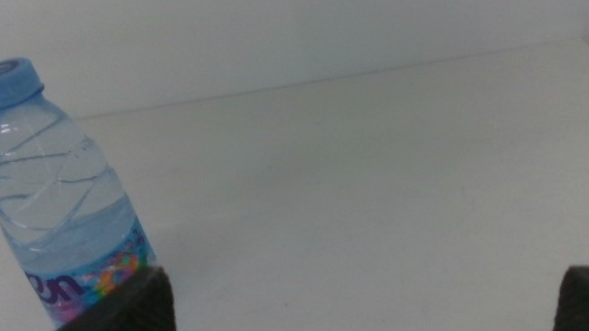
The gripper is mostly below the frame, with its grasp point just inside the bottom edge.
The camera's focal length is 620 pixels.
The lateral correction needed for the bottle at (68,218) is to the left.
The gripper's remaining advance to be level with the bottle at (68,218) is 0.19 m.
